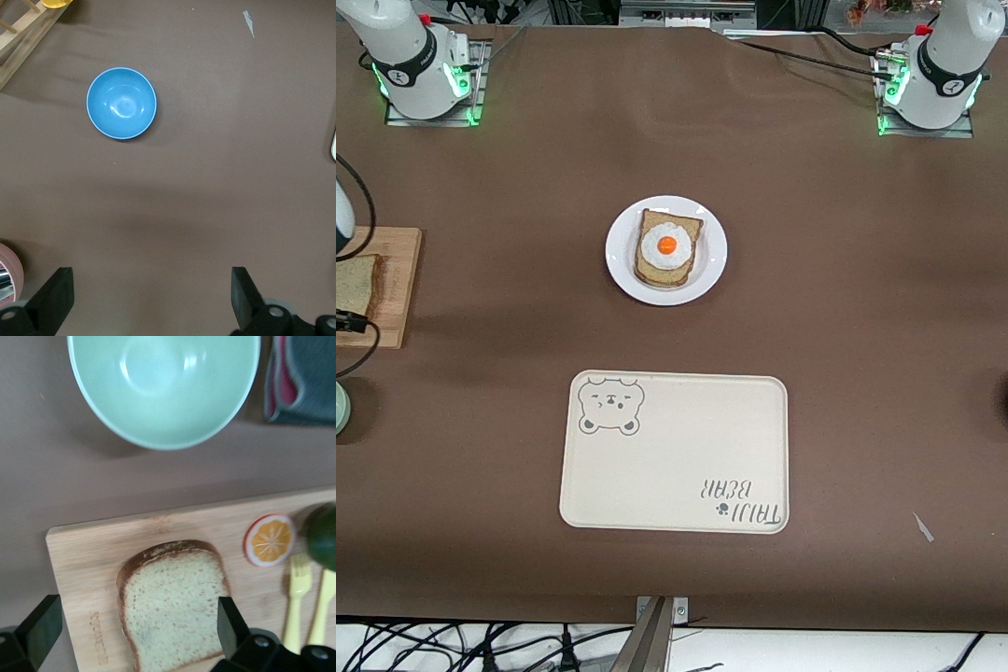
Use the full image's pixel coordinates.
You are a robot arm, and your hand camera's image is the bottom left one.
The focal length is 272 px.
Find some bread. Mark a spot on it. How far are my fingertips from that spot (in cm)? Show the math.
Where the fingertips would meet: pixel (142, 603), depth ≈ 16.4 cm
Bread: pixel (174, 602), depth ≈ 26.1 cm
Forward = object depth − fingertip depth = 26.1 − 16.4 = 9.7 cm
Right of the fingertips ≈ 2.4 cm
Down from the fingertips ≈ 3.4 cm
Distance = √(forward² + right² + down²) = √(9.7² + 2.4² + 3.4²) = 10.6 cm
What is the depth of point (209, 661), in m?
0.297
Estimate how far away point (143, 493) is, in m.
0.249
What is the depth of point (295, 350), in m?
0.212
